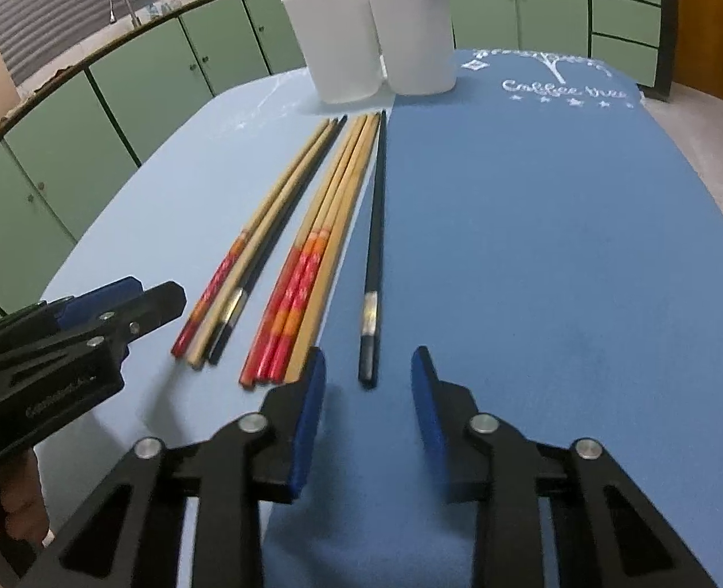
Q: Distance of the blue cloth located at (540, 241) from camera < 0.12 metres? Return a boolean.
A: false
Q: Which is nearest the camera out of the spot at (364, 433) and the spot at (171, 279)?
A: the spot at (364, 433)
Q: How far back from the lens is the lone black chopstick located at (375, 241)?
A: 0.18 metres
